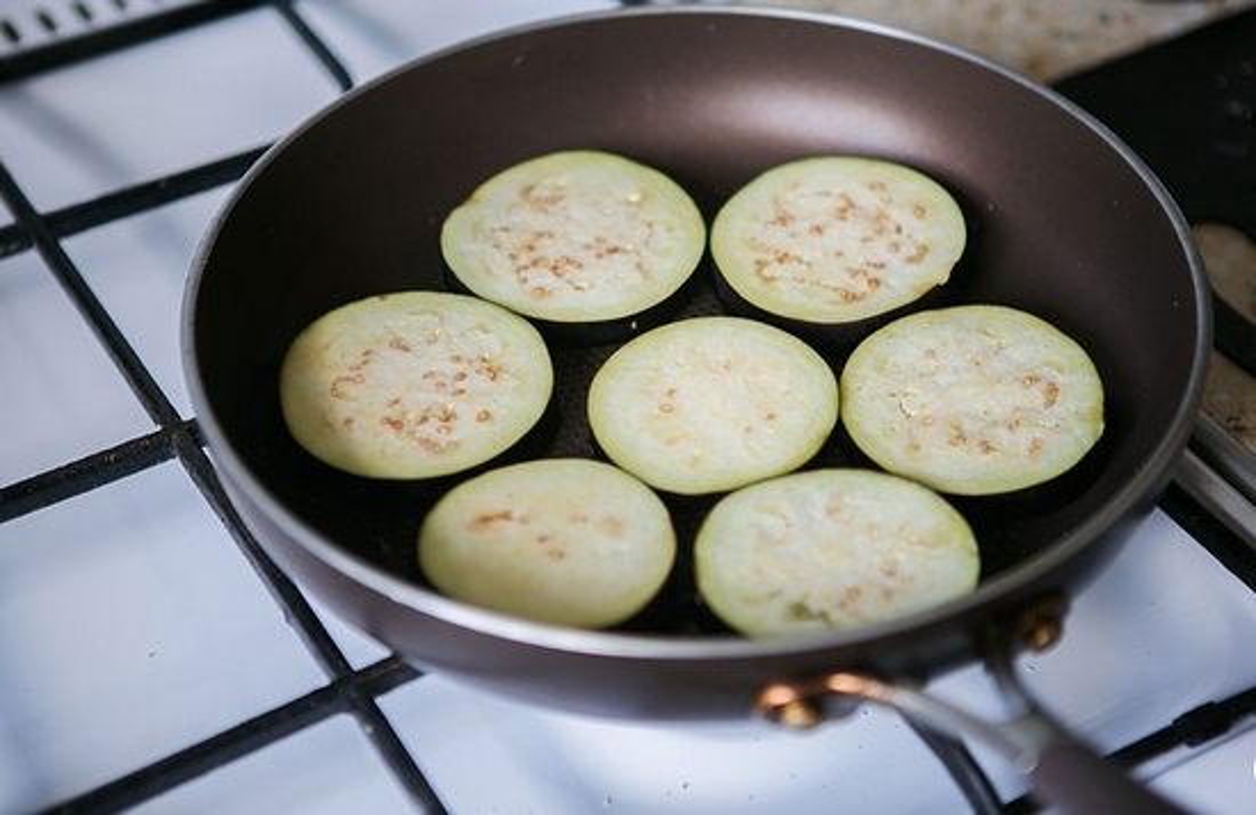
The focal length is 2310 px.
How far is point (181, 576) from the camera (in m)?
0.642
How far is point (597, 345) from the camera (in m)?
0.688
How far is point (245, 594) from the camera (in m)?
0.637
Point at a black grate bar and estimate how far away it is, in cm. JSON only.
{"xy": [318, 640], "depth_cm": 59.1}
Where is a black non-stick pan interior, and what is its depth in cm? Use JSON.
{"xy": [711, 149], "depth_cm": 74.8}
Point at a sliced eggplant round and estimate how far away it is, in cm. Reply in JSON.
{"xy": [832, 553], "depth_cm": 60.1}
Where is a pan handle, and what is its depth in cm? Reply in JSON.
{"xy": [1008, 740], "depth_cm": 51.2}
